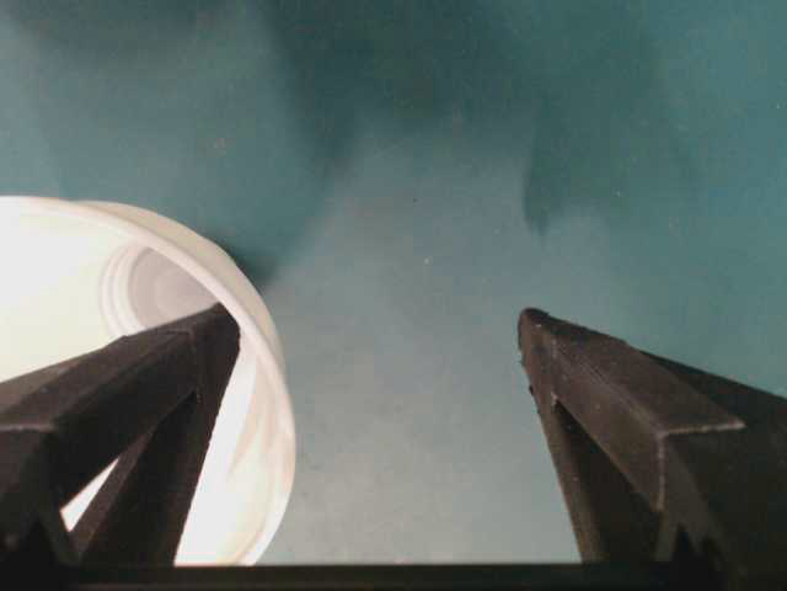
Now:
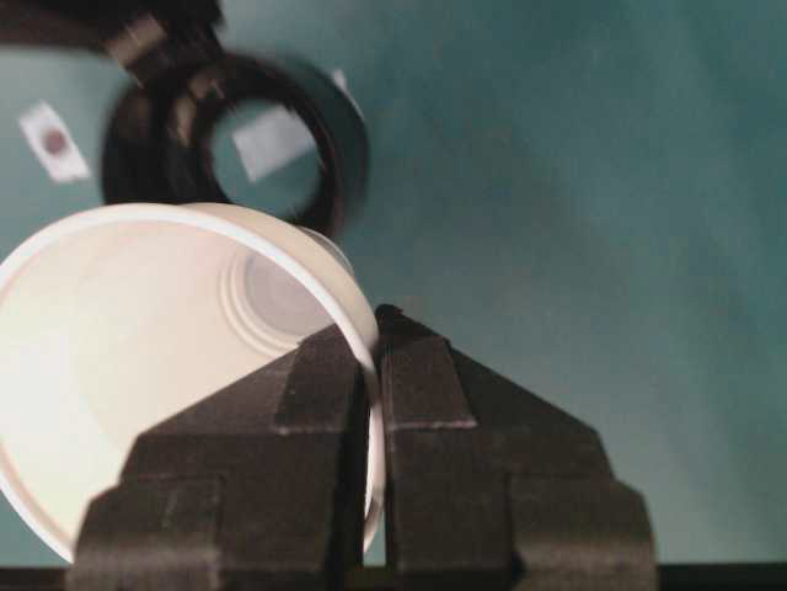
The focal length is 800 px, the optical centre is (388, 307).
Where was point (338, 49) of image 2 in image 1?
out of view
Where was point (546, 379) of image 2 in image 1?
[420, 364]
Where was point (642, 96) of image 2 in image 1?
out of view
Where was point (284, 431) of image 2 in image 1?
on the gripper
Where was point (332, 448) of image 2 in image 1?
on the gripper
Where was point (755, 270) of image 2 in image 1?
[740, 201]
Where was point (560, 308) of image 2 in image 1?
[442, 256]
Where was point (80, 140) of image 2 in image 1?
out of view
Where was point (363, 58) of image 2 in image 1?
out of view
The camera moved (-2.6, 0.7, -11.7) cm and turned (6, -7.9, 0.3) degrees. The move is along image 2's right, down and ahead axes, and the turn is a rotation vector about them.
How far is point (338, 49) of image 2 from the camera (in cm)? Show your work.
Match in image 1: out of view, so can't triangulate
Estimated depth ~ 30.3 cm
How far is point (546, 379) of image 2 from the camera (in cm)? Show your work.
Match in image 1: (420, 364)
Lens distortion: small
Corrected for the turn = (420, 364) rotated by (-6, 7.9, -0.3) degrees = (534, 450)
Disparity in y = 450 - 379 = 71 px
Pixels from centre = 450 - 307 = 143 px
Depth = (focal length * move down - pixels from centre * move ahead) / disparity = (800 * 0.7 - 143 * (-11.7)) / 71 = (560 - (-1673.1)) / 71 = 2233.1 / 71 = 31.5 cm
